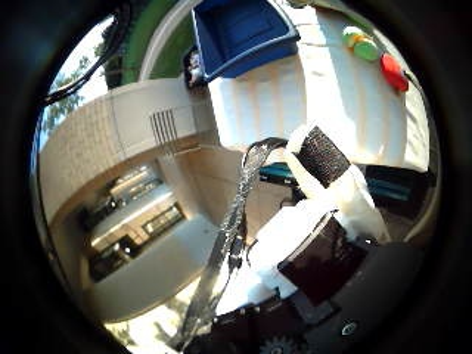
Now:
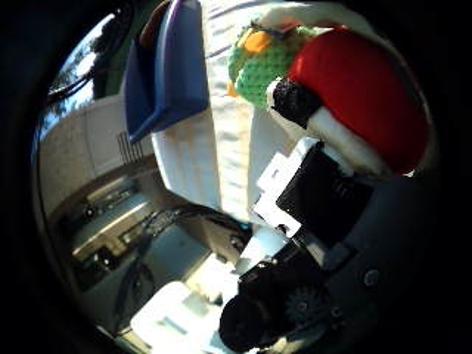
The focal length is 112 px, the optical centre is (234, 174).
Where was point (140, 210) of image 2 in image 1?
[165, 200]
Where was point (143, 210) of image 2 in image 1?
[168, 200]
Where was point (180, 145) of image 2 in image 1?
[258, 86]
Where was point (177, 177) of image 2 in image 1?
[246, 124]
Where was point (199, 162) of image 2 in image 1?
[284, 97]
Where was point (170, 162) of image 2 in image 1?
[238, 110]
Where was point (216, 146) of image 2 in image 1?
[304, 80]
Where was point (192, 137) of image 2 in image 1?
[276, 77]
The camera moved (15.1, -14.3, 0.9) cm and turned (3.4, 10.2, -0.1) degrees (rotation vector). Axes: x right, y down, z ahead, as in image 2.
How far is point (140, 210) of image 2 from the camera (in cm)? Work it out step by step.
Same point in image 1: (165, 200)
Lens distortion: too large to triangulate
Estimated depth ~ 333.3 cm
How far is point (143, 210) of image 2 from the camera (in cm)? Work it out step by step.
Same point in image 1: (168, 200)
Lens distortion: too large to triangulate
Estimated depth ~ 343.0 cm
